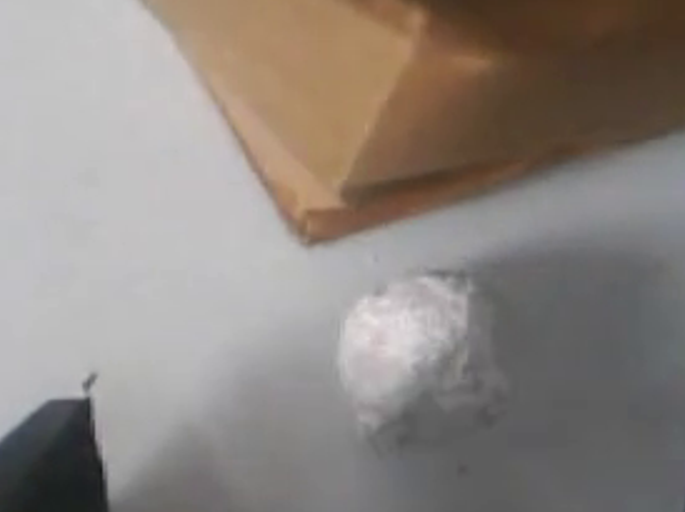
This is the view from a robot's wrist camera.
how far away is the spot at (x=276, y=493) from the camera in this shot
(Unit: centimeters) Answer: The spot at (x=276, y=493) sits about 13.2 cm away.
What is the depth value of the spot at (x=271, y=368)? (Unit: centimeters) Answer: The camera is 13.5 cm from the spot at (x=271, y=368).
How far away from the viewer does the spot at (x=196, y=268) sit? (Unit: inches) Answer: Roughly 5.4 in.
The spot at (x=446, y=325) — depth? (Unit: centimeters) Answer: Roughly 13.5 cm from the viewpoint.
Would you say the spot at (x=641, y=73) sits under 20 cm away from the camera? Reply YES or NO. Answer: YES
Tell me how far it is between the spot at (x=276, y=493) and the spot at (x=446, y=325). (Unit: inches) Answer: Around 1.0 in.
